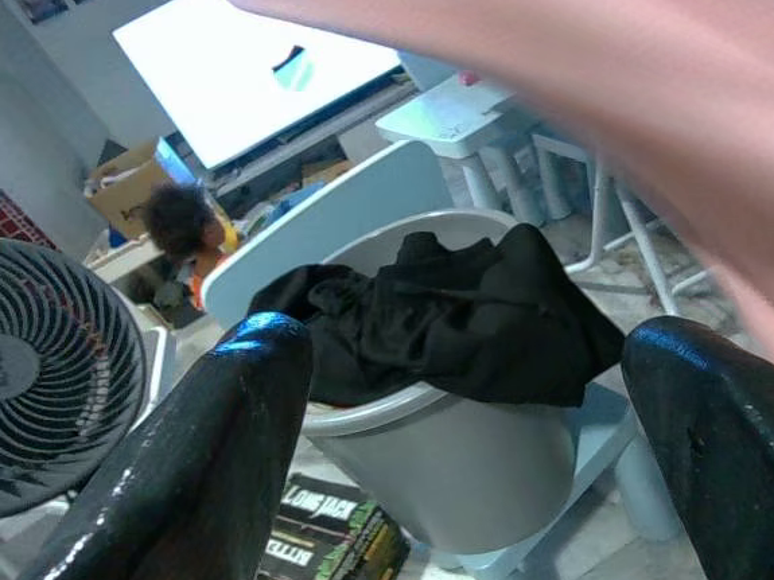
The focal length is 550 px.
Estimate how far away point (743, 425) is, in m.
0.067
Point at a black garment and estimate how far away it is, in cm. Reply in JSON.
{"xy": [486, 320], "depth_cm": 41.5}
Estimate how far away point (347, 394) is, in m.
0.444
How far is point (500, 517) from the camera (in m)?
0.592
